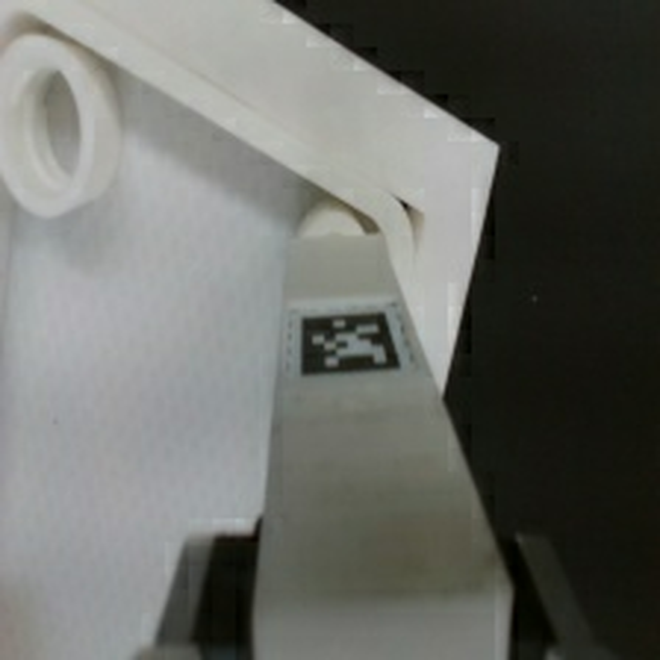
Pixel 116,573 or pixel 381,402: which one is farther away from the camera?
Pixel 116,573
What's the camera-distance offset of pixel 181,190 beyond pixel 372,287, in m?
0.057 m
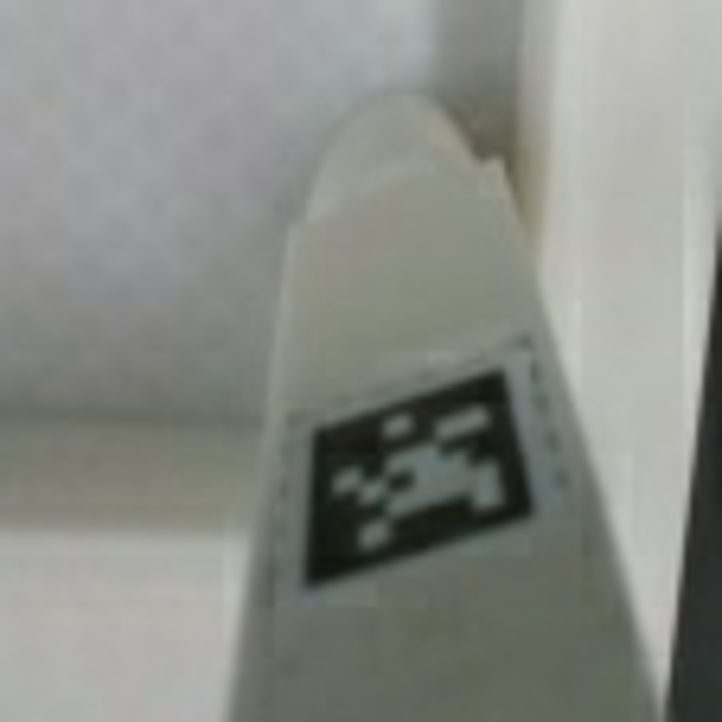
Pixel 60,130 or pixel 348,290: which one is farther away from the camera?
Pixel 60,130
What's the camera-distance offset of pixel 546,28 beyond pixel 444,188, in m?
0.021 m
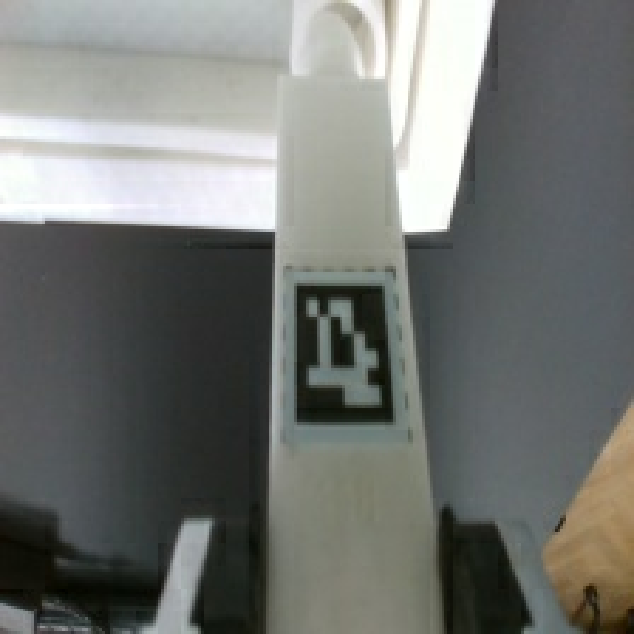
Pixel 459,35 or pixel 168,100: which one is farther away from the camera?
Pixel 168,100
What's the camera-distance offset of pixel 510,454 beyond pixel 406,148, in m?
0.161 m
